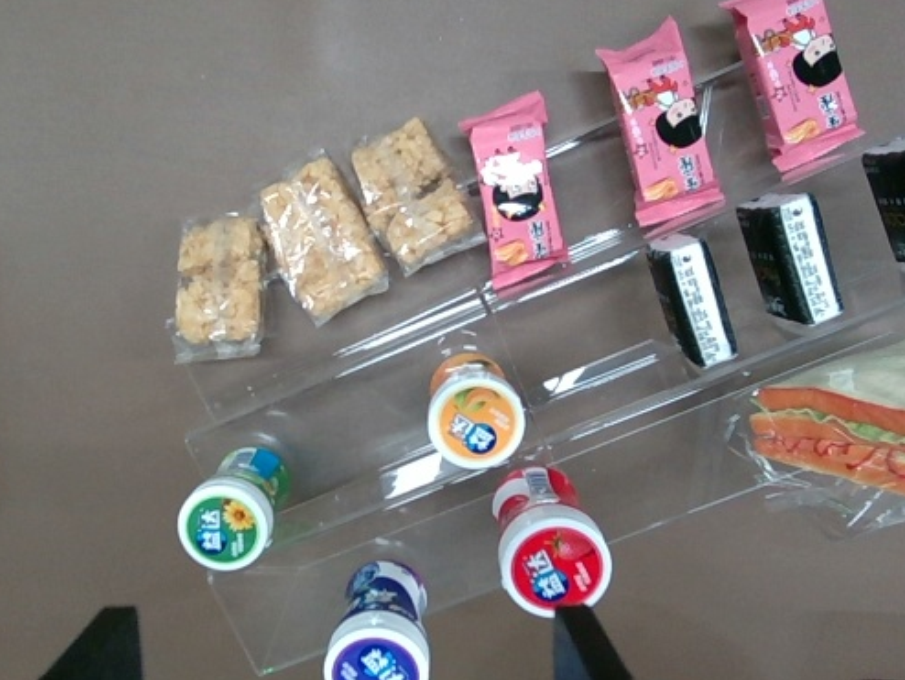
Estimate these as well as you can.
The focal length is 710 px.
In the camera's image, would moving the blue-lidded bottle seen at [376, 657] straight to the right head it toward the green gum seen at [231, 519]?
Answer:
No.
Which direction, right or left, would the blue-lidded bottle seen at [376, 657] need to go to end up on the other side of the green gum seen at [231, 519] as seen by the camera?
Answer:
Left.
